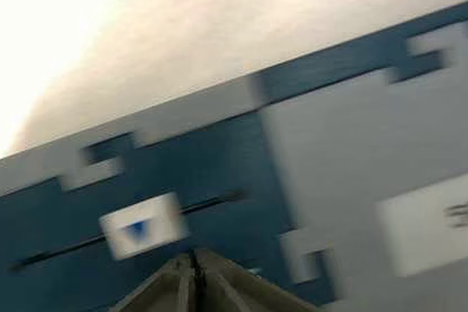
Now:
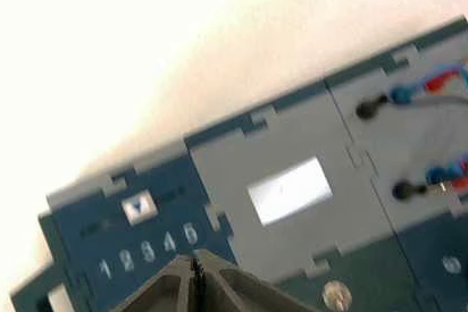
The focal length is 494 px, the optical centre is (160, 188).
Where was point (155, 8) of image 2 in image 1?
out of view
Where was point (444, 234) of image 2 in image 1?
out of view
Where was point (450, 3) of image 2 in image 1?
out of view
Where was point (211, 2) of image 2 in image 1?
out of view
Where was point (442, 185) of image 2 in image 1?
out of view
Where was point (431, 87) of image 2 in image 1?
out of view
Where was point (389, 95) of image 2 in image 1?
out of view
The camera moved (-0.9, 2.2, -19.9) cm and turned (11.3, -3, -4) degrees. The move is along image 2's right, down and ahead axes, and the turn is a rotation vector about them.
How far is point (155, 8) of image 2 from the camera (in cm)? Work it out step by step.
In image 1: out of view, so can't triangulate
Estimated depth ≈ 41.9 cm
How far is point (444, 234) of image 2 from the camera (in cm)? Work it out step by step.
In image 1: out of view, so can't triangulate
Estimated depth ≈ 31.5 cm
